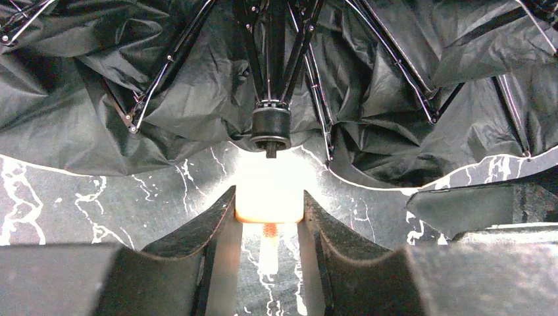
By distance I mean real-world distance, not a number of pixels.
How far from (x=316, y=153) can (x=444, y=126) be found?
139mm

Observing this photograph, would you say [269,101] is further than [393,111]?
No

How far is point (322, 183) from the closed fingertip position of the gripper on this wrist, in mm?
143

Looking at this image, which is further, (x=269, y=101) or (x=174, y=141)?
(x=174, y=141)

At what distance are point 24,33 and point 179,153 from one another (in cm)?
12.7

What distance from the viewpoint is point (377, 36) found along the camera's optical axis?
0.197 metres

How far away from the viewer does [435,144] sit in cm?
29.3

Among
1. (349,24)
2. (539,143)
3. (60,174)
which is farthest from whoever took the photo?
(539,143)

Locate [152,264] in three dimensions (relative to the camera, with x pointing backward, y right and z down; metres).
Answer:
(-0.032, -0.014, 0.012)

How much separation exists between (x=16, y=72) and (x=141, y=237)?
15.6 cm

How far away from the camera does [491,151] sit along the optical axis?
32.2 cm

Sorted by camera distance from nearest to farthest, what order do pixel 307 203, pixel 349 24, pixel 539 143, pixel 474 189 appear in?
pixel 307 203 < pixel 474 189 < pixel 349 24 < pixel 539 143

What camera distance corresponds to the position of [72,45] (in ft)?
0.678

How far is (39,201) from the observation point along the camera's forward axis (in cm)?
23.0

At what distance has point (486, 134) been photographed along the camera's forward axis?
0.317 meters

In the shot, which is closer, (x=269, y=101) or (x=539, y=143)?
(x=269, y=101)

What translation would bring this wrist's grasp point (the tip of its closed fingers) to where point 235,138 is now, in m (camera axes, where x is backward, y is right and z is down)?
(-0.099, -0.031, -0.037)

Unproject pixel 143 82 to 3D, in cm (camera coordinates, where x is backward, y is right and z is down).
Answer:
(-23.0, -10.6, -6.3)

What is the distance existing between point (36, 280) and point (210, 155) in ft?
0.742

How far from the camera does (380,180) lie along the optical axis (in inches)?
11.26

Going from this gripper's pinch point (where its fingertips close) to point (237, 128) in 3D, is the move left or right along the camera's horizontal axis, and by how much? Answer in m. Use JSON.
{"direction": "left", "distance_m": 0.029}

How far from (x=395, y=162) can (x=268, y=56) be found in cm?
20.5

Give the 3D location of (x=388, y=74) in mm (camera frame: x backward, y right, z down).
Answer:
(-206, 84, -63)

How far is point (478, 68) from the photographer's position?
19.6cm

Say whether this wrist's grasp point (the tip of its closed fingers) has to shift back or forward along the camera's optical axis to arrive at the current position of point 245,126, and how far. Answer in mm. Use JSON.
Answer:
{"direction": "forward", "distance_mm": 98}

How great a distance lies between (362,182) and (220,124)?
0.494ft

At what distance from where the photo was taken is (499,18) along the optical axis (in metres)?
0.181
